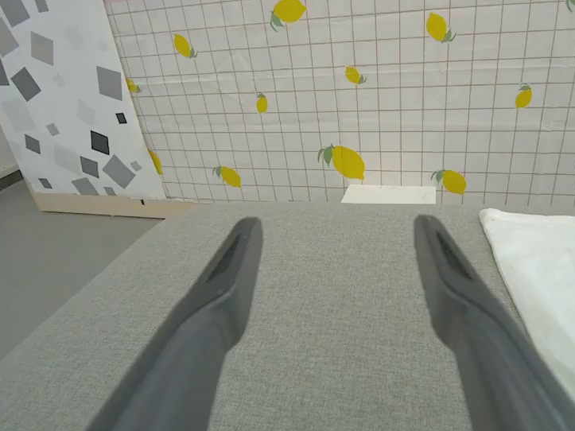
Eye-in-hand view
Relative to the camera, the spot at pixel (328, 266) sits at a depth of 351 millimetres.
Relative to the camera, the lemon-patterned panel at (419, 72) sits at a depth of 820 millimetres.
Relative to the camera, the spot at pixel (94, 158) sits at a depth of 1259 millimetres.
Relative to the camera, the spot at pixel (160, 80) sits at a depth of 1037 millimetres.
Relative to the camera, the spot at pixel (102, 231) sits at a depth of 1303 millimetres.
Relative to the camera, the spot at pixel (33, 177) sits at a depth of 1407 millimetres.
